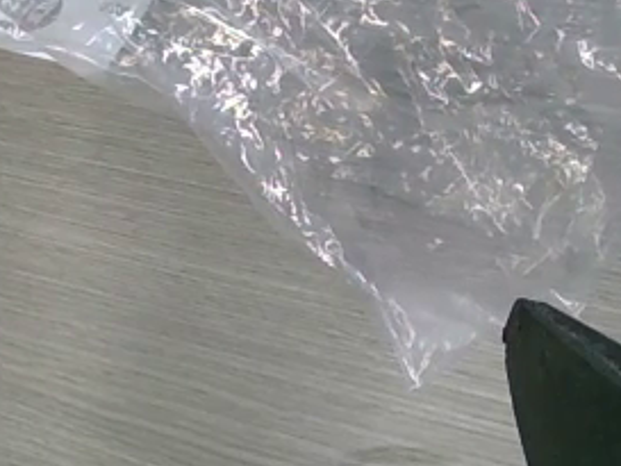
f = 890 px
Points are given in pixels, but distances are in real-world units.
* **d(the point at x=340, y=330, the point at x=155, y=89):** 4.5in
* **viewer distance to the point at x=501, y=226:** 12.2in
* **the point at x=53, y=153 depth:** 13.7in
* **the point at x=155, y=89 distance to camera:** 13.1in
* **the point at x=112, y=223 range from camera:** 13.6in
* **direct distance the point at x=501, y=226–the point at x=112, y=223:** 5.8in
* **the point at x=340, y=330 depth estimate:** 13.0in
